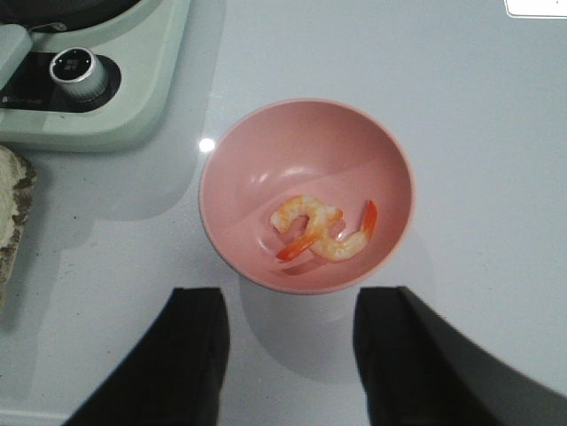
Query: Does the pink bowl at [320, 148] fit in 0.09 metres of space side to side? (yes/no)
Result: no
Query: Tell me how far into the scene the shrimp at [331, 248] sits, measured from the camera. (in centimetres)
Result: 29.6 centimetres
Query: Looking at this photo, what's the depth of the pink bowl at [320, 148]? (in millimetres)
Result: 318 millimetres
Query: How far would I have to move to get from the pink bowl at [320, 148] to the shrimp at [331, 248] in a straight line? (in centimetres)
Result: 7.4 centimetres
